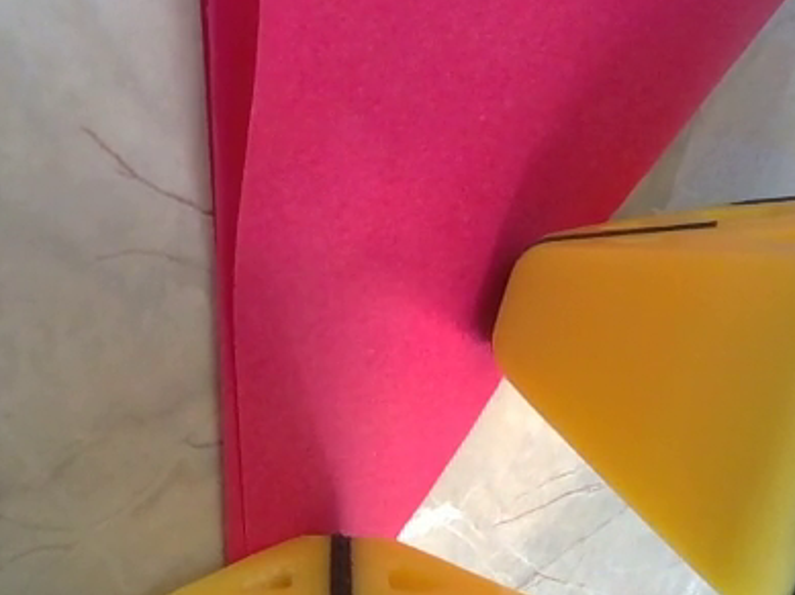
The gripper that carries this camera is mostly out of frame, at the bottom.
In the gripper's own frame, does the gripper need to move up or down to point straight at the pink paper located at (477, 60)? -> Move up.
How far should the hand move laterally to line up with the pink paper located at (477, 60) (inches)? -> Estimate: 0.5 inches right.
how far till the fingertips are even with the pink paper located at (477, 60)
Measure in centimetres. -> Roughly 1.3 centimetres.
